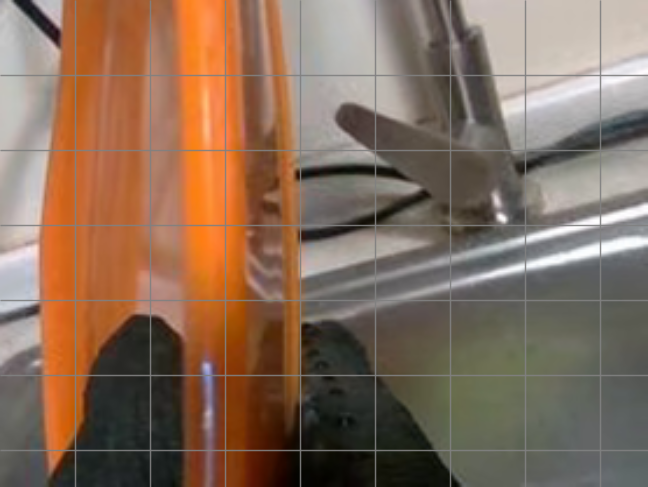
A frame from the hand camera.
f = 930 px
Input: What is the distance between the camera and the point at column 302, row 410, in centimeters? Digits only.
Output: 7.8
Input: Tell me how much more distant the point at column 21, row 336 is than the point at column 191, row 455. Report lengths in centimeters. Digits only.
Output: 42.5
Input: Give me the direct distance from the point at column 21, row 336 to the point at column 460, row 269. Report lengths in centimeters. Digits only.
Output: 24.5
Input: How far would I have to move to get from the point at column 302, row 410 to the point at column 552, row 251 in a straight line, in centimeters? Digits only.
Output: 32.5
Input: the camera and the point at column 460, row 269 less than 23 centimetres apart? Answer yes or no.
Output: No.
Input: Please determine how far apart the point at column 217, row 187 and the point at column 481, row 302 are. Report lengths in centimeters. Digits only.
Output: 33.6
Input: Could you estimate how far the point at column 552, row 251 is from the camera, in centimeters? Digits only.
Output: 38.9
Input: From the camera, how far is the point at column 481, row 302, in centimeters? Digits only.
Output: 39.4
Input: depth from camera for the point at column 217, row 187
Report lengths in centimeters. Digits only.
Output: 6.7
